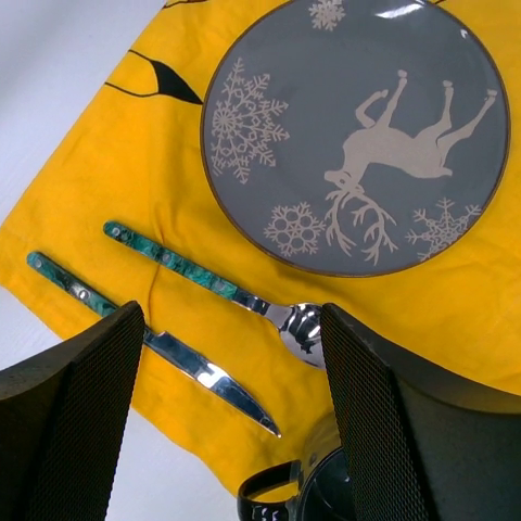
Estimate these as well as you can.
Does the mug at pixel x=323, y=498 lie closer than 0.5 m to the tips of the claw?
yes

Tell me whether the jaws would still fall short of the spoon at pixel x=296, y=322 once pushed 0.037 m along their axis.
yes

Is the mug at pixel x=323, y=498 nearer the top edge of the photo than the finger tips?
No.

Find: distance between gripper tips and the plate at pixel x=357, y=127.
The distance from the fingertips to the plate at pixel x=357, y=127 is 0.219 m.

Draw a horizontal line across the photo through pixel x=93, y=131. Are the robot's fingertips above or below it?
In the photo, the robot's fingertips are below pixel x=93, y=131.

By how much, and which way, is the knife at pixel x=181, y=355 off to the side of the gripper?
Centering the tool tip on the knife at pixel x=181, y=355 calls for a sideways translation of 0.038 m left.

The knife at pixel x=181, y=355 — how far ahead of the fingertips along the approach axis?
Projected onto the approach axis, the distance from the fingertips to the knife at pixel x=181, y=355 comes to 0.065 m.

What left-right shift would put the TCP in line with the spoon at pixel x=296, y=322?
The lateral move that lines the hand up with the spoon at pixel x=296, y=322 is 0.044 m right.

